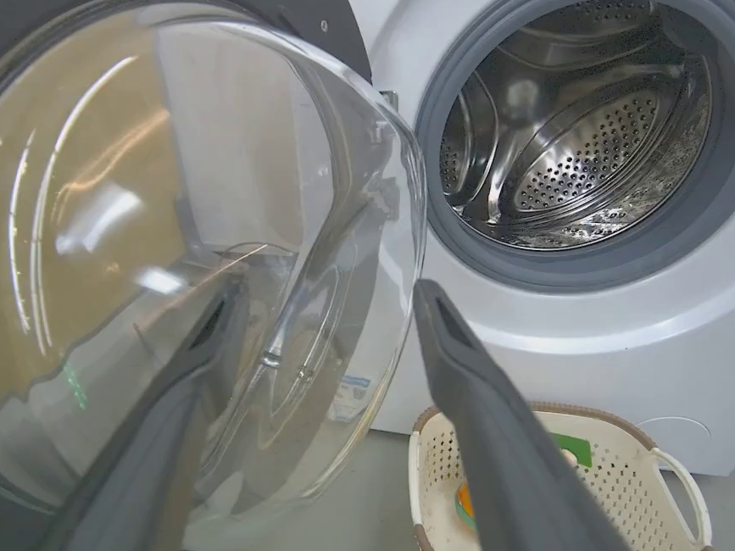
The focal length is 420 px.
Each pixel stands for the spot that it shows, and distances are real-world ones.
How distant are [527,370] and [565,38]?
54.7 cm

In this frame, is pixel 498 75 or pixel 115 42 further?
pixel 498 75

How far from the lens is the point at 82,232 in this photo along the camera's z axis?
0.166 metres

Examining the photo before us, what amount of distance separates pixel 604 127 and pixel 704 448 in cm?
53.3

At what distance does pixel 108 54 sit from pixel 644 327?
23.32 inches

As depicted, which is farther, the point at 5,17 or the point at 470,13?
the point at 470,13

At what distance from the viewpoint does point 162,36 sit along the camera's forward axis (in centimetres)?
17.2

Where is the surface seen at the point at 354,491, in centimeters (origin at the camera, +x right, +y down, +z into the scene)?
(-2.1, 33.3, 64.1)

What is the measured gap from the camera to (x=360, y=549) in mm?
567

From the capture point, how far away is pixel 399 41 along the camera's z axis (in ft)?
1.338

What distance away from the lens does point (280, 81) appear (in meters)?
0.194

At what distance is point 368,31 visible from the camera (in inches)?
15.38

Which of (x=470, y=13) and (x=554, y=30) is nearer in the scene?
(x=470, y=13)

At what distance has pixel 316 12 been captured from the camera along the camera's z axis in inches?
11.02

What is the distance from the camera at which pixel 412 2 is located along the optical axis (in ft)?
1.278

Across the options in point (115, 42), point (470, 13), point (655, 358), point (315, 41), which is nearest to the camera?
point (115, 42)

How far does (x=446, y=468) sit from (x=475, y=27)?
0.562 m

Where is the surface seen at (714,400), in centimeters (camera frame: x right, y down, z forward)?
(44.1, 16.0, 54.1)

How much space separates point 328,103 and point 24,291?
156 millimetres

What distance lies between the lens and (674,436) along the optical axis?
583 millimetres

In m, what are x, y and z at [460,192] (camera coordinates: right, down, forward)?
(0.188, -0.169, 0.858)

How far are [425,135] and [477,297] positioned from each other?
218 millimetres

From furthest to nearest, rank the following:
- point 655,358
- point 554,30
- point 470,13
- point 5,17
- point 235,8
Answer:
point 554,30 → point 655,358 → point 470,13 → point 235,8 → point 5,17
